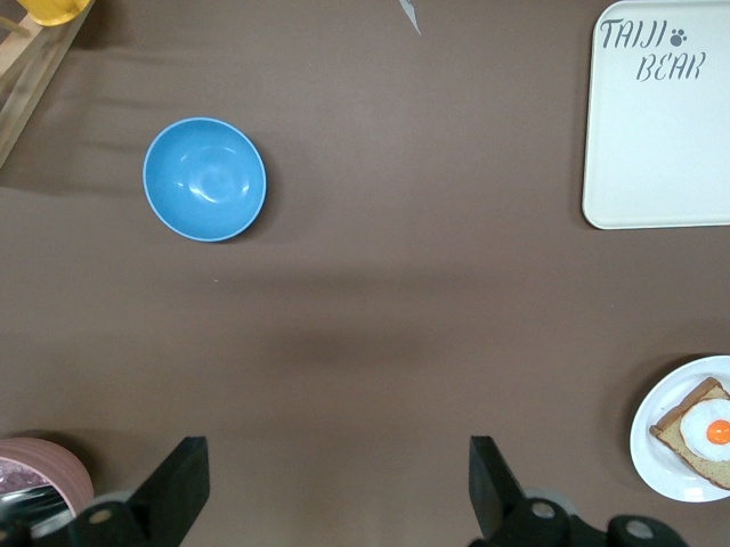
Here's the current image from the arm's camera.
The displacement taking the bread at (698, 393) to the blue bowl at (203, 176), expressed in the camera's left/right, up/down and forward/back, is 646 millimetres to the left, 280 millimetres up and 67 millimetres back.
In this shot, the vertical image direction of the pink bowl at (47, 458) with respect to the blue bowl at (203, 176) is down.
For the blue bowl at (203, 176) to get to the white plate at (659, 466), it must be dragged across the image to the right.
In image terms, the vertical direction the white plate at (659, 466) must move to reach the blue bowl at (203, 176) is up.
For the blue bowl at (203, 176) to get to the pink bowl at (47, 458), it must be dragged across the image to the left.
